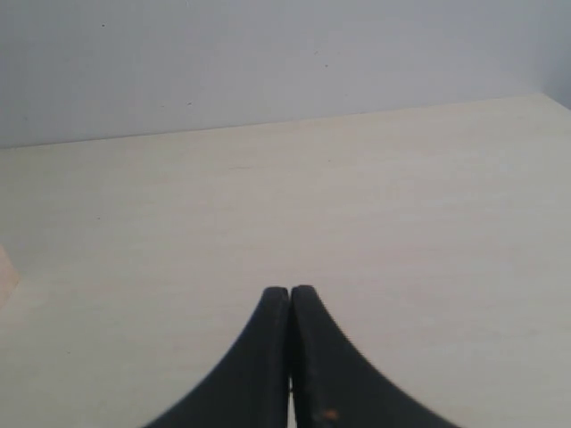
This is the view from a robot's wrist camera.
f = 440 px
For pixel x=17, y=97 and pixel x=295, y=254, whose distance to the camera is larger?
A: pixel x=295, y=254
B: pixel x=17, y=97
B
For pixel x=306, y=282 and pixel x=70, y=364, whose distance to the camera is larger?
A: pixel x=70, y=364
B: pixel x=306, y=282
B
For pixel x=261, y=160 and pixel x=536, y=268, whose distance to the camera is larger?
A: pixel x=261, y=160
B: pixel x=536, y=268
A
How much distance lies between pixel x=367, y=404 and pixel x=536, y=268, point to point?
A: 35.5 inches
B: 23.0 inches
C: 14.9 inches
C
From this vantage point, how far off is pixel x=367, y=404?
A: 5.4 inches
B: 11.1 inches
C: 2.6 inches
C
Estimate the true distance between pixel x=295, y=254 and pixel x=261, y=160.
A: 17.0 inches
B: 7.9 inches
B
